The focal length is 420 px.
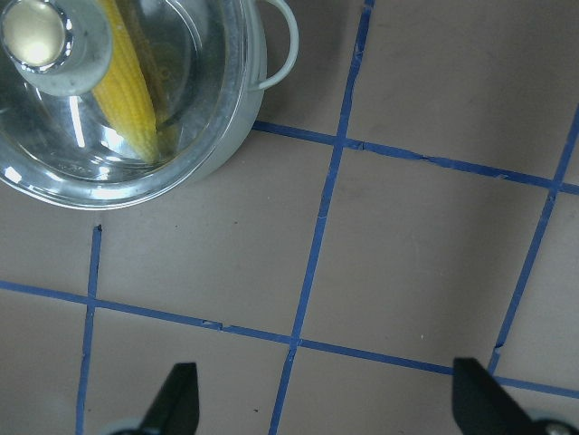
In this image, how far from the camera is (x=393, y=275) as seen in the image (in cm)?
47.5

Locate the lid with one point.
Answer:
(194, 109)

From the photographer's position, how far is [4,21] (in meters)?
0.242

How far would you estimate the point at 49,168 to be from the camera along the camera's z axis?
1.099ft

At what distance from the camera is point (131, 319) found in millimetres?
499

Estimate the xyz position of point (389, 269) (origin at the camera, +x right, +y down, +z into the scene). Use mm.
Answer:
(110, 59, 474)

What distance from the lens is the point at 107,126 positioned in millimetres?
358

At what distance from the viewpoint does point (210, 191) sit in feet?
1.512

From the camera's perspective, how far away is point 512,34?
0.414 meters

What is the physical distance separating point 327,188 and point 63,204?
253 mm

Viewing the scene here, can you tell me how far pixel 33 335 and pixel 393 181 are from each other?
462mm

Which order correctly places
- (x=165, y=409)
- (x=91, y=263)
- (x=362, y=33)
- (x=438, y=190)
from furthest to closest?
(x=91, y=263)
(x=438, y=190)
(x=362, y=33)
(x=165, y=409)

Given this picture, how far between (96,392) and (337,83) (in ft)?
1.536

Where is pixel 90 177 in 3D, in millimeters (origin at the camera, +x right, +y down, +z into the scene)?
(-165, -33, 345)

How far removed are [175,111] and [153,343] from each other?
0.923 feet

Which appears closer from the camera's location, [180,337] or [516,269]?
[516,269]

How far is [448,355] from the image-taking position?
1.627 ft

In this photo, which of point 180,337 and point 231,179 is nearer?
point 231,179
